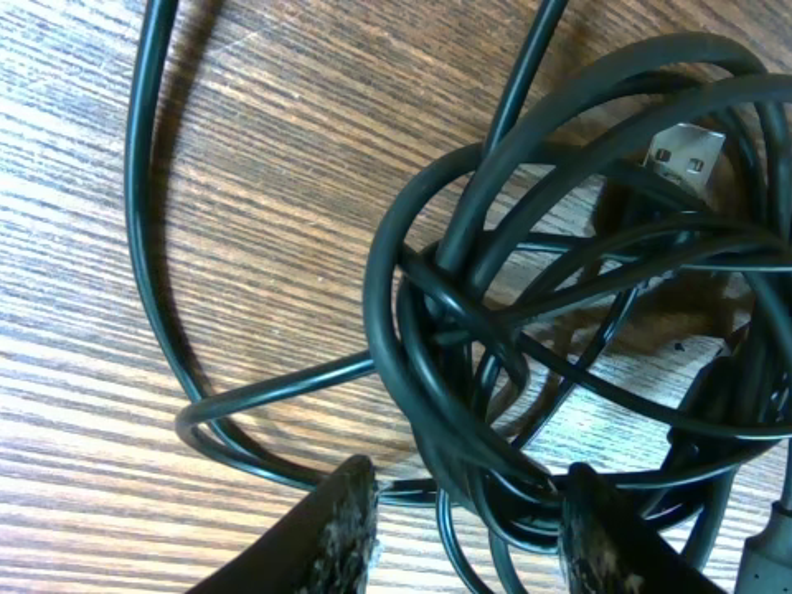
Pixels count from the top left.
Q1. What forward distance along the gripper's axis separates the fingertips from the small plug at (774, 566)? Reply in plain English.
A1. That'd be 1.1 centimetres.

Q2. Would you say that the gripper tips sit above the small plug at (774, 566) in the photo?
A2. Yes.

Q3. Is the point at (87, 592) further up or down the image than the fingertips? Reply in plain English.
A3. The point at (87, 592) is further down in the image.

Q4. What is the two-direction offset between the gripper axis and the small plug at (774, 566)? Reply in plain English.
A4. The offset is 6.9 centimetres right and 3.6 centimetres down.

